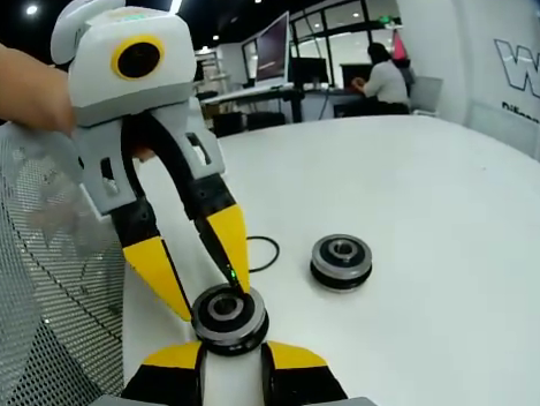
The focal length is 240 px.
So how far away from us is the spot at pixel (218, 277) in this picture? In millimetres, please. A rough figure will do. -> 170 millimeters
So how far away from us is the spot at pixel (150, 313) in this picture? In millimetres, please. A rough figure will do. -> 140 millimeters
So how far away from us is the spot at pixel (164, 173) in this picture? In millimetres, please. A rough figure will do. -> 406 millimeters
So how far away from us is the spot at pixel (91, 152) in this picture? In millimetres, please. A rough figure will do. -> 110 millimeters
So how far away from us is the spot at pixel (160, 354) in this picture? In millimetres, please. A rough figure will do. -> 80 millimeters
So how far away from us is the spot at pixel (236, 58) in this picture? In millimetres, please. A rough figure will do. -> 4344 millimeters
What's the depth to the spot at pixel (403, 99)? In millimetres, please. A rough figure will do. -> 1732 millimeters
